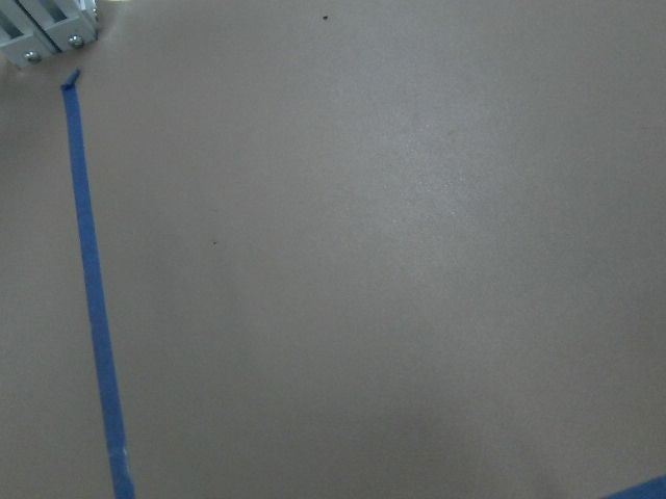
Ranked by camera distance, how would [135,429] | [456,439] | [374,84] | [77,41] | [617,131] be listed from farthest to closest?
[77,41], [374,84], [617,131], [135,429], [456,439]

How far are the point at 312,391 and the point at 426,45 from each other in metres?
0.23

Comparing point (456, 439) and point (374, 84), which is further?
point (374, 84)

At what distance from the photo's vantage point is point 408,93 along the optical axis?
0.30 meters

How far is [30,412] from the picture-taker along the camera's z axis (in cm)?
25.5

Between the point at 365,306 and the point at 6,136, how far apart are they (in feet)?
0.91

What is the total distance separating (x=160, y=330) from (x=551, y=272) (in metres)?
0.21

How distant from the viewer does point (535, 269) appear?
0.25 meters

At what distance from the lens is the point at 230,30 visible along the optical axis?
13.48 inches

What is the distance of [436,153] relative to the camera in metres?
0.28

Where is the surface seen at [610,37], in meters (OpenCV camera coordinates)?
(0.170, -0.130, 0.296)

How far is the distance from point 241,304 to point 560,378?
0.16 m

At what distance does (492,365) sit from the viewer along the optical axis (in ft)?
0.77

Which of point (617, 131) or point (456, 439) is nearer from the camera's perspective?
point (456, 439)

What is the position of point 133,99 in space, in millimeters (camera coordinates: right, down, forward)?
(-138, -102, 330)

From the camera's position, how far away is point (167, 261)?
0.28 metres

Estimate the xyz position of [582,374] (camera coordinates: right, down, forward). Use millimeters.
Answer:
(117, 60, 226)

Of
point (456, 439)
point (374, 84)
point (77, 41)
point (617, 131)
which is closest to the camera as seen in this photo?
point (456, 439)

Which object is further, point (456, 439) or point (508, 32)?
point (508, 32)

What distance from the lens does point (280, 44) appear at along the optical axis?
331 millimetres

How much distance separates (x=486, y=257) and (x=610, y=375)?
0.260 feet

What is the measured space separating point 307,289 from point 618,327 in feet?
0.51

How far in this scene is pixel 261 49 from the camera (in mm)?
332
